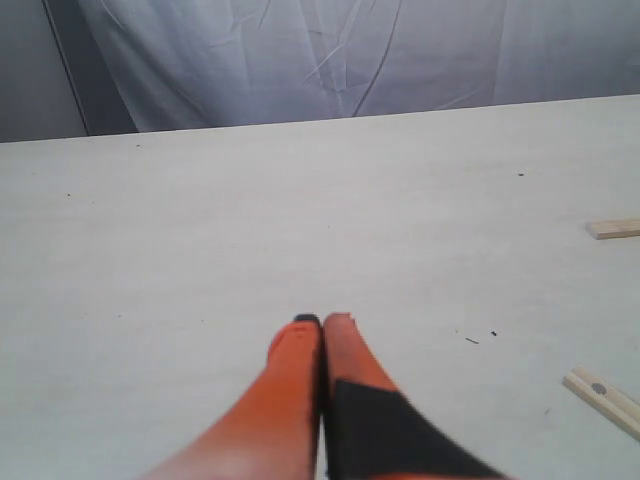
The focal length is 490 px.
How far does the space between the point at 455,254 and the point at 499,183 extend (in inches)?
5.43

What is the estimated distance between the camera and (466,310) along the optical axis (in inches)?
14.43

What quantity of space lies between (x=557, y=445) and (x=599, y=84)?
0.73 m

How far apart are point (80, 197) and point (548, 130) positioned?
0.56m

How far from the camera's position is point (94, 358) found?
13.58 inches

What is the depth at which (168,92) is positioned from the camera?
0.90 m

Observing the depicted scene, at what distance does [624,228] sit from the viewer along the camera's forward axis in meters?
0.44

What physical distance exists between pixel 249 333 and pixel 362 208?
18.8 centimetres

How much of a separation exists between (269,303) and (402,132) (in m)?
0.34

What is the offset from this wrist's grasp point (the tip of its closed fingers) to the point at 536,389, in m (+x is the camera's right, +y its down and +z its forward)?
(0.133, 0.074, 0.189)

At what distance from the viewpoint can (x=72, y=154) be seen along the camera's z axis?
0.62m

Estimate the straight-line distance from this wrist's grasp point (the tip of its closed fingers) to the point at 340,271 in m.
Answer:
0.29

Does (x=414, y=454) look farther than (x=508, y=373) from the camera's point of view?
No

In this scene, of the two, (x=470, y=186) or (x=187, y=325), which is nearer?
(x=187, y=325)

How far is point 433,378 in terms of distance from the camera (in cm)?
31.8

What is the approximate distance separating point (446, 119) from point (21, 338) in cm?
54.0

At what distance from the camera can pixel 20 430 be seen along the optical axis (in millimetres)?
300

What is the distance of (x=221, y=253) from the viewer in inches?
17.24

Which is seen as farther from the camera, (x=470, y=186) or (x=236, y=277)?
(x=470, y=186)

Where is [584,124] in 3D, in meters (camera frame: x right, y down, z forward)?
(0.338, -0.119, 0.633)

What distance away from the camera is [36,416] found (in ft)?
1.01

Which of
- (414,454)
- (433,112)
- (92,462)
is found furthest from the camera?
(433,112)

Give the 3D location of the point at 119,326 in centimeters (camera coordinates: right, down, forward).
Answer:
(-14.9, 8.1, 37.0)

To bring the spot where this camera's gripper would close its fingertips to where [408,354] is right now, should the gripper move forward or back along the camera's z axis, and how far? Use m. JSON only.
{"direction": "forward", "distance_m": 0.216}

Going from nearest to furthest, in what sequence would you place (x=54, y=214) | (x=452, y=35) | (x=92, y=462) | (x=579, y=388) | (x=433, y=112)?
1. (x=92, y=462)
2. (x=579, y=388)
3. (x=54, y=214)
4. (x=433, y=112)
5. (x=452, y=35)

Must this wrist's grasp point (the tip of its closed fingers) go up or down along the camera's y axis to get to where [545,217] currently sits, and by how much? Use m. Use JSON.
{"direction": "up", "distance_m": 0.032}

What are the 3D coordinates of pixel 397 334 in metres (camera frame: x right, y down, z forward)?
(0.056, 0.083, 0.350)
